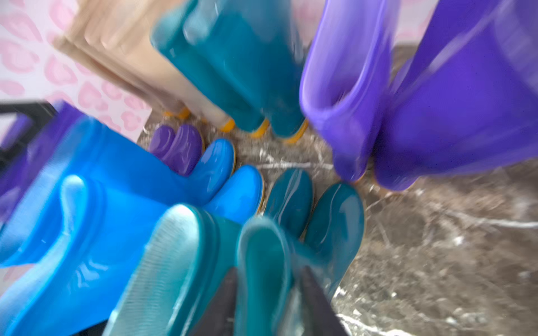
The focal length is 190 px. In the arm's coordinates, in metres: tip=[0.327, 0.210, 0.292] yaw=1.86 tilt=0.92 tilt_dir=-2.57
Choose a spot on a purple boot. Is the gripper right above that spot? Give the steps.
Purple boot: at (361, 18)
Where the gripper would land: (320, 261)
Error right in the picture ≈ 0.066 m
Error up in the picture ≈ 0.141 m
Picture right, in the arm's axes = (cos(yaw), sin(yaw)) = (cos(1.86), sin(1.86)) = (-0.285, 0.958)
Picture up, in the arm's axes = (-sin(yaw), cos(yaw)) = (-0.958, -0.285)
Move = error right · picture right + error up · picture up = 0.066 · (-0.285, 0.958) + 0.141 · (-0.958, -0.285) = (-0.154, 0.023) m
New position = tip + move = (0.327, 0.210) + (-0.154, 0.023) = (0.173, 0.233) m
Length of the move = √((-0.154)² + 0.023²) = 0.156 m
Lined up (within 0.02 m)? 0.156 ≥ 0.02, so no
